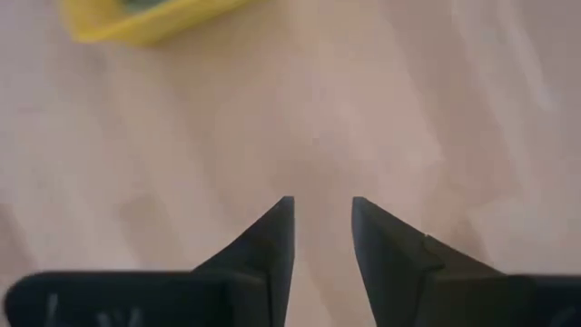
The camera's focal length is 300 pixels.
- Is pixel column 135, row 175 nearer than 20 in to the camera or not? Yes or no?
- Yes
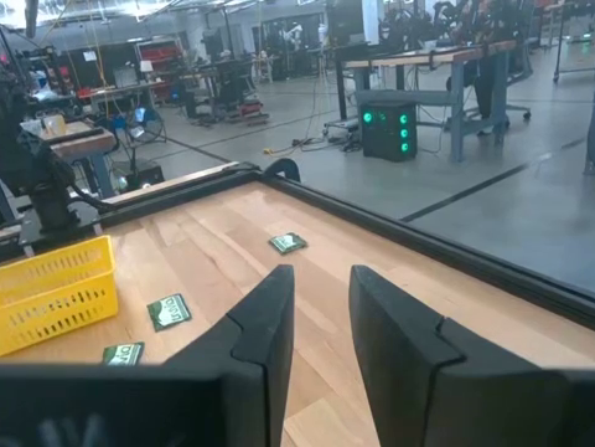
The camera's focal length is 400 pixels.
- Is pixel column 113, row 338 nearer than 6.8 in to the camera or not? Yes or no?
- No
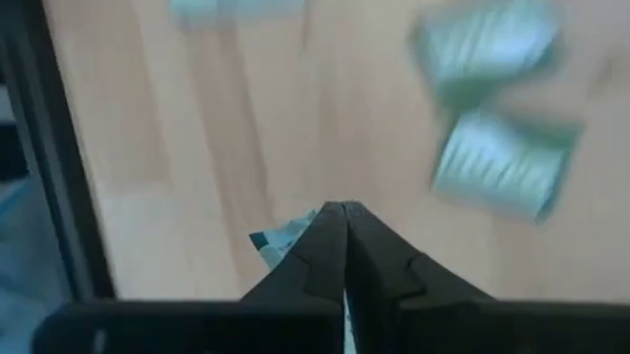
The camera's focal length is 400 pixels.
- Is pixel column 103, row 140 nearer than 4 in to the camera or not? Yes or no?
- No
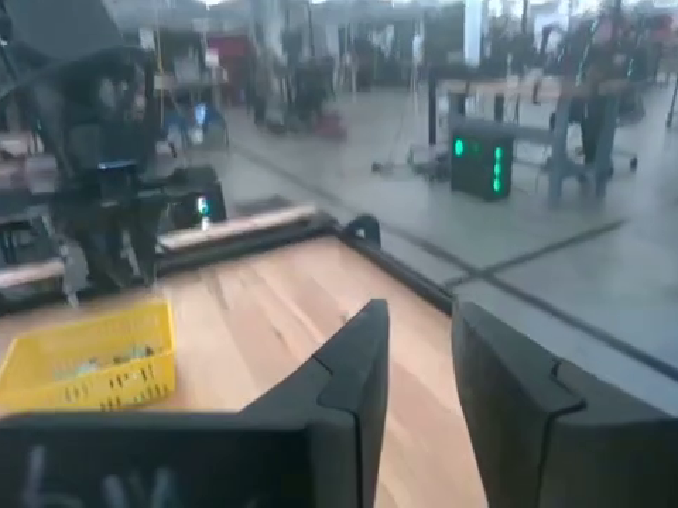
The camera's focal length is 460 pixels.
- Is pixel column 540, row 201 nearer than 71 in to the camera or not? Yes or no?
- No
